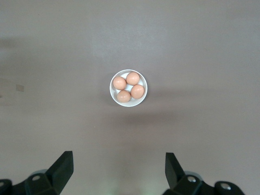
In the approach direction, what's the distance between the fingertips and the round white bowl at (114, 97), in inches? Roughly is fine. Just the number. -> 14
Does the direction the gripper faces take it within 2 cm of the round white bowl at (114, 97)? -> No
